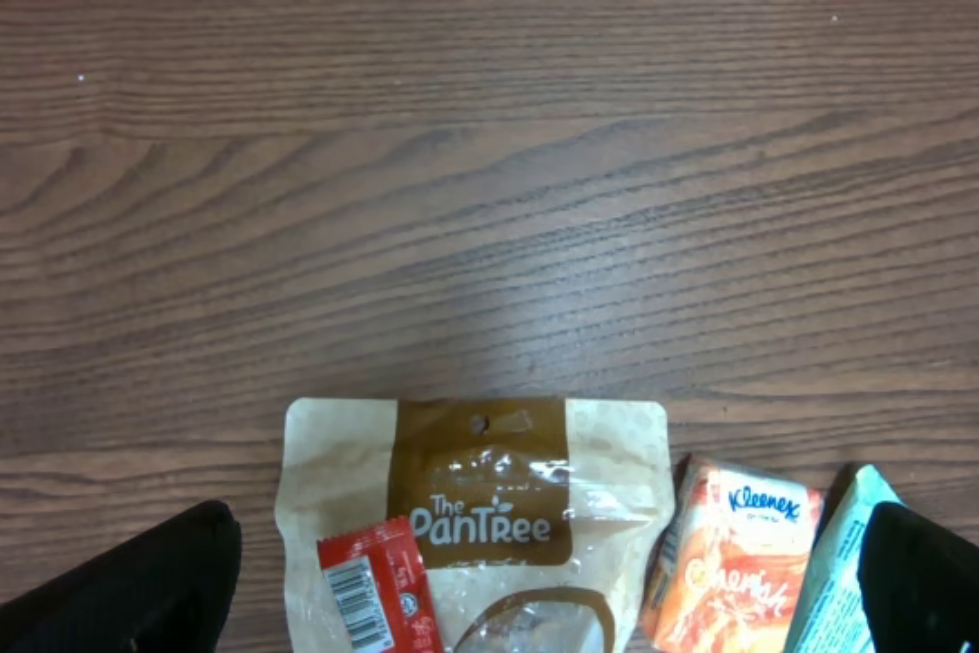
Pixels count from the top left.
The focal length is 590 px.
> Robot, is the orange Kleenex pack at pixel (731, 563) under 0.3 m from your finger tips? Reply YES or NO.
YES
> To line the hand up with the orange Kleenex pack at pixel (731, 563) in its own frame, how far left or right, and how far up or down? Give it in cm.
Go 7.2 cm to the right and 10.7 cm down.
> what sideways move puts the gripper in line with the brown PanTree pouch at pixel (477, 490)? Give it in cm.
That's 2.5 cm to the left.
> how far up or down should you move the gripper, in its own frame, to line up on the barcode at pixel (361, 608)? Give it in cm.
In the gripper's frame, the vertical correction needed to align with the barcode at pixel (361, 608) is 10.6 cm down.
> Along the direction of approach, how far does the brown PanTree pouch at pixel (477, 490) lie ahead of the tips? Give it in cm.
Looks like 10.4 cm.
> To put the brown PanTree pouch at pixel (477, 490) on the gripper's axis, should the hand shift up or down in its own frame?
To aim directly at the brown PanTree pouch at pixel (477, 490), the end effector must shift, in its own frame, down.
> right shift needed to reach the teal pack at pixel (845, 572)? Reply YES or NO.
YES
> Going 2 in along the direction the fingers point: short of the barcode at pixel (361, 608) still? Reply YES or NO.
YES
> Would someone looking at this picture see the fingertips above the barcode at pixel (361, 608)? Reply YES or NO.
YES.
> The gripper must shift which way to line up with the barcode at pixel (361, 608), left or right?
Left, judging by the image.
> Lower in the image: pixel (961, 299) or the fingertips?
In the image, the fingertips appear lower than pixel (961, 299).
